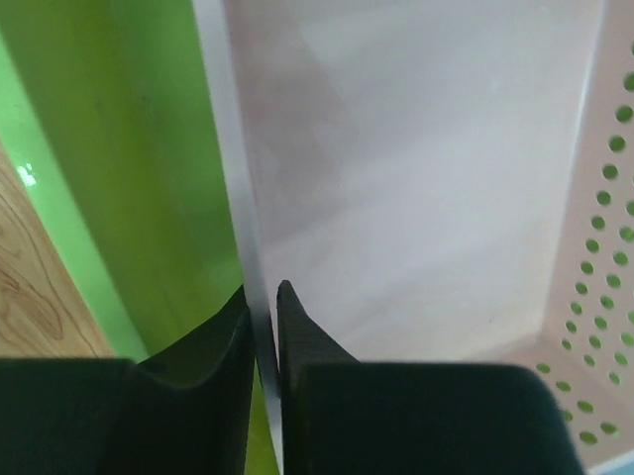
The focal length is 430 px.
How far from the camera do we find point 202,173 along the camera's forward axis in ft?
0.58

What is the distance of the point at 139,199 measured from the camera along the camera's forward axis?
0.478 ft

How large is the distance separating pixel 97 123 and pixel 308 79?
0.293 ft

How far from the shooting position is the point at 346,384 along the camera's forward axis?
3.3 centimetres

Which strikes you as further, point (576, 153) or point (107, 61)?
point (576, 153)

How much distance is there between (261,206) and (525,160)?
0.14 m

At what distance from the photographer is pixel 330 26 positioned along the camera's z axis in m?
0.17

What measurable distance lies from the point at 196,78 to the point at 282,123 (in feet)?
0.13

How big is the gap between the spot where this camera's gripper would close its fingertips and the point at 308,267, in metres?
0.07

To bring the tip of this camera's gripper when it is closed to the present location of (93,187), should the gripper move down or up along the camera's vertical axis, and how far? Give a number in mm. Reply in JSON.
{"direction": "up", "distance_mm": 31}

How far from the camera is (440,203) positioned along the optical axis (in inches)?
8.99

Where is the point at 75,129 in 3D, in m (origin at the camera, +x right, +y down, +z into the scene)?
(-0.059, -0.026, 0.099)

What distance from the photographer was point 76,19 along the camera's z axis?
12.0cm

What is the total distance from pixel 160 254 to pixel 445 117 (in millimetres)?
144

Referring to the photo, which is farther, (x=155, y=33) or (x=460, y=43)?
(x=460, y=43)

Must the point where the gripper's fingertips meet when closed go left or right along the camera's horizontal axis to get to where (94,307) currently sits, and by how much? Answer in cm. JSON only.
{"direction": "left", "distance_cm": 3.7}

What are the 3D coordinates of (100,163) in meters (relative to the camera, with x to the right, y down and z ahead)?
(-0.060, -0.020, 0.113)

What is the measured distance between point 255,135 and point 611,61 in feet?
0.57

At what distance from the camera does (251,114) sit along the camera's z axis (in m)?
0.17

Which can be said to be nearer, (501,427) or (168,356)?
(501,427)

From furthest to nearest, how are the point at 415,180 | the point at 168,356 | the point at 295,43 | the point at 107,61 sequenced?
the point at 415,180 > the point at 295,43 > the point at 107,61 > the point at 168,356

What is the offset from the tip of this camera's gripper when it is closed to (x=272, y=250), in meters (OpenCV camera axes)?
(-0.004, -0.012, 0.056)

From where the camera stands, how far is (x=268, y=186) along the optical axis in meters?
0.19

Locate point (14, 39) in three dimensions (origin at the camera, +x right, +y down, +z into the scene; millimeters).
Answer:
(-58, -38, 76)

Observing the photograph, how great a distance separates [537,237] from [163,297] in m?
0.22

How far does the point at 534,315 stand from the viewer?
11.45 inches

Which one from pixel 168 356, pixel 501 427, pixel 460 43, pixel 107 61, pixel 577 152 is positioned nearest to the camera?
pixel 501 427
